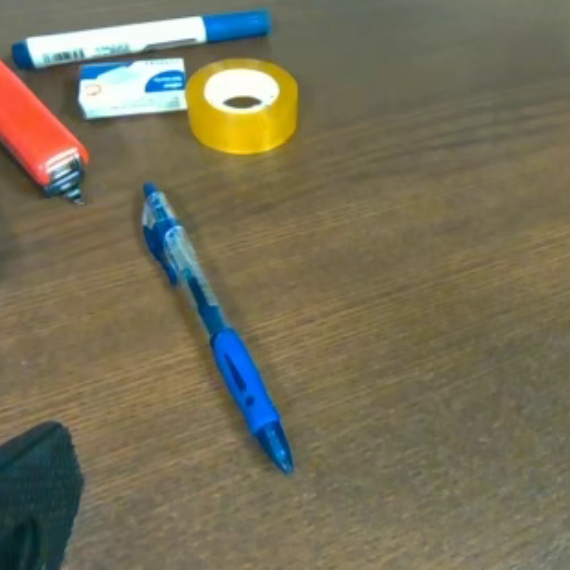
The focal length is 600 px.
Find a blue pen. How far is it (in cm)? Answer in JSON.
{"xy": [168, 245], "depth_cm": 25.0}
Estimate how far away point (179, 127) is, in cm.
30.6
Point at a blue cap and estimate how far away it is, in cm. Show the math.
Pixel: (247, 24)
Opposite edges: (207, 29), (269, 22)
Size in the image = sqrt((269 - 207)^2 + (29 - 22)^2) = 62 px
Actual size: about 3.6 cm
Depth = focal length * actual size / size in the image = 600 * 3.6 / 62 = 34.8 cm
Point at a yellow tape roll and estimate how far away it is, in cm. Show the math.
Pixel: (241, 91)
Opposite edges: (188, 106), (296, 106)
Size in the image = 296 - 188 = 108 px
Actual size: about 5.3 cm
Depth = focal length * actual size / size in the image = 600 * 5.3 / 108 = 29.4 cm
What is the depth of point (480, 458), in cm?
21.6
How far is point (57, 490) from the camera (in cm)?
9.0
